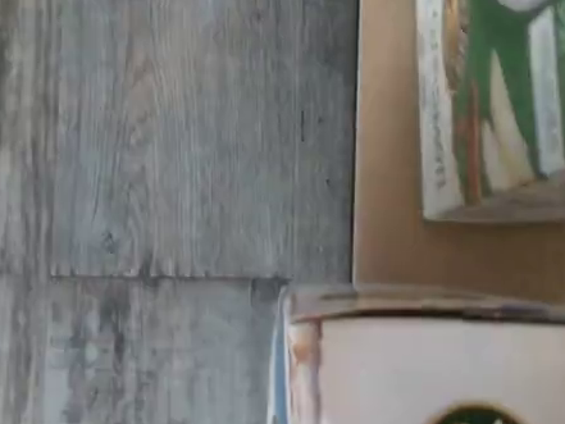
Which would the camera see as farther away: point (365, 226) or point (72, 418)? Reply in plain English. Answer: Point (72, 418), I'd say.
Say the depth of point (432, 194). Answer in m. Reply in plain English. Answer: It's 0.311 metres away.
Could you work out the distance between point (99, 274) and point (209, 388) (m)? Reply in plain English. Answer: It's about 0.085 metres.
